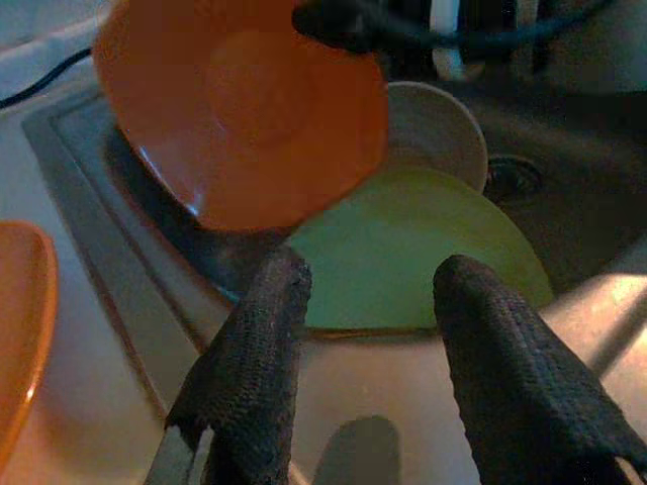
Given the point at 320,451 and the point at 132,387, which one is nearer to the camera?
the point at 320,451

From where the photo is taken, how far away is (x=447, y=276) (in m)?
0.094

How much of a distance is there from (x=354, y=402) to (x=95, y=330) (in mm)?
104

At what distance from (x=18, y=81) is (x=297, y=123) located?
261mm

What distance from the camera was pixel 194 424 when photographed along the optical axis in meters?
0.058

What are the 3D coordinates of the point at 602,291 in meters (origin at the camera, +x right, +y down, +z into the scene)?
(0.087, 0.013, 0.131)

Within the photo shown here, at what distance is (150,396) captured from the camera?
0.131 metres

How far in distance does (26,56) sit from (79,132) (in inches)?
6.01

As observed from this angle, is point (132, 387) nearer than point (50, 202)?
Yes

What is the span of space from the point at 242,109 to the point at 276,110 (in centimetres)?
2.6

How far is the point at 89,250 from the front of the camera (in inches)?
7.36

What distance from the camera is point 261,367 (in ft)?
0.209

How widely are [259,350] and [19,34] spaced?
441 mm

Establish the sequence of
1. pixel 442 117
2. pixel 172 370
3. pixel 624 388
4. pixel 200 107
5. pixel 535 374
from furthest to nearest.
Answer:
pixel 442 117 → pixel 200 107 → pixel 172 370 → pixel 624 388 → pixel 535 374

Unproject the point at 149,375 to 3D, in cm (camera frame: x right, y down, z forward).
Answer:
(-6.0, 4.2, 13.6)

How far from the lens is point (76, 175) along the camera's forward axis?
0.241 m

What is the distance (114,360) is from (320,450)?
0.083 metres

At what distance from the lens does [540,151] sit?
1.577 feet

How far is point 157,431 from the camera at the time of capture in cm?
12.3

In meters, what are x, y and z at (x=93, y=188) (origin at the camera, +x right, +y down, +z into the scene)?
(-0.132, -0.034, 0.228)

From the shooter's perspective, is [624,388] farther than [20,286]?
No

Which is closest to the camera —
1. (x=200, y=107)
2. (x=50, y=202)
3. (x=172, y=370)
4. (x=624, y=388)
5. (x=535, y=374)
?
(x=535, y=374)

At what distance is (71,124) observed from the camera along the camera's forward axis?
29.2 centimetres
